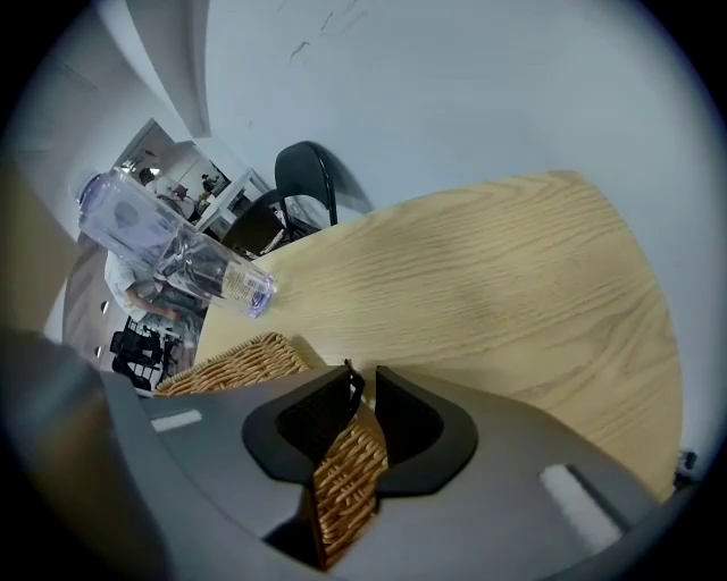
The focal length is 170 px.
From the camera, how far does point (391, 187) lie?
38.0cm

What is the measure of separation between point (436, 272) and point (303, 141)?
1.894ft

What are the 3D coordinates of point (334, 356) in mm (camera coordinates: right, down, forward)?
(-24, 58, 129)

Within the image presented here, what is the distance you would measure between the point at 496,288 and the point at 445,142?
242 mm

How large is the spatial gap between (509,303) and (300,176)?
644 millimetres

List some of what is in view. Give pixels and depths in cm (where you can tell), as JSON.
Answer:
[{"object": "bottle", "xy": [170, 255]}, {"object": "box", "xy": [347, 483]}, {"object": "counter", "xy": [511, 284], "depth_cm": 9.6}]

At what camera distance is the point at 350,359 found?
12.3 cm

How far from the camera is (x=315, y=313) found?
154 millimetres

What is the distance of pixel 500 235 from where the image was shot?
0.367 ft

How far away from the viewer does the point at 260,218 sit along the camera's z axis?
2.620 feet

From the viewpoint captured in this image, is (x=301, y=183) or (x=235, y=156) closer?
(x=301, y=183)

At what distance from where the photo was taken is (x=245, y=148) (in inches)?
32.22

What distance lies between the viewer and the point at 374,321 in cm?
12.8

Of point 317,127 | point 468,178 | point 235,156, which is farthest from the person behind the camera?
point 235,156

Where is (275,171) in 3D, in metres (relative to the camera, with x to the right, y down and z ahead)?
(-0.375, -0.473, 0.597)

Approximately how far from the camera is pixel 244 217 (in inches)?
28.24

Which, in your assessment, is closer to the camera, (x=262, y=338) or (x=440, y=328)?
(x=440, y=328)

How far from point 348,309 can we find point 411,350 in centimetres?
6.1
